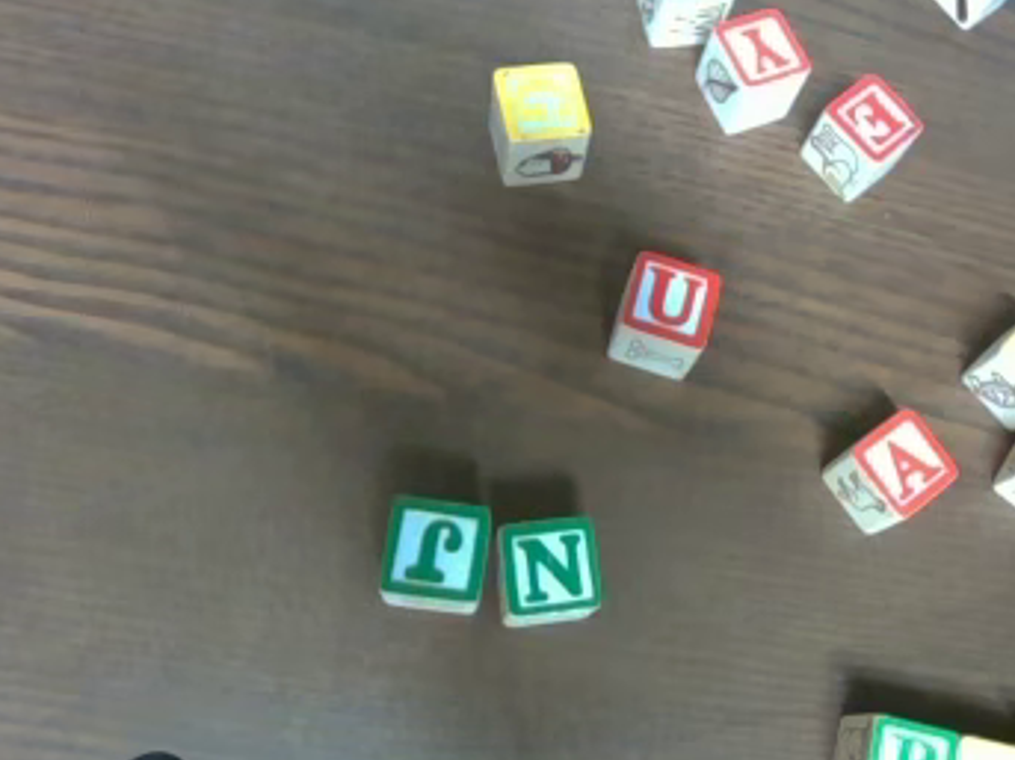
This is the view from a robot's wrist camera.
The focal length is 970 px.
Prompt: Which side, right or left, should the arm veer to avoid clipping the red-lettered cube near column 670, row 297? Answer in JSON.
Response: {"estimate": "left"}

Prompt: For a narrow frame that holds only half the photo, right or left, which half should go in so the red-lettered cube near column 670, row 297 is included? Answer in JSON.
Response: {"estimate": "right"}

Prompt: If a banner gradually covered the image from the top down, which of the red-lettered cube near column 670, row 297 or the skewed yellow cube near column 540, row 110 would be hidden first? Answer in JSON.
Response: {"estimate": "the skewed yellow cube"}

